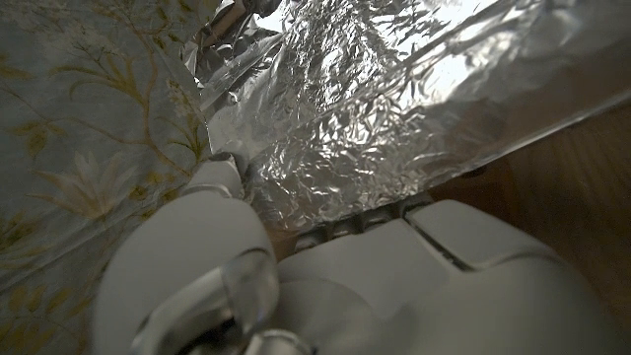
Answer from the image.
(1) the camera and point column 159, row 155 less than 20 cm apart? Answer in JSON.
Solution: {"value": false}
(2) the camera and point column 48, row 336 less than 13 cm apart? Answer in JSON.
Solution: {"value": false}
(3) the camera and point column 75, row 330 less than 60 cm apart? Answer in JSON.
Solution: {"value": true}
(4) the camera and point column 108, row 59 less than 97 cm apart? Answer in JSON.
Solution: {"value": true}
(5) the camera and point column 66, row 50 less than 30 cm apart? Answer in JSON.
Solution: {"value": false}
(6) the camera and point column 67, row 162 less than 60 cm apart? Answer in JSON.
Solution: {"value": true}
(7) I'd like the distance from the camera to point column 81, row 331. Use cm. Answer in JSON.
Solution: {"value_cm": 32.4}
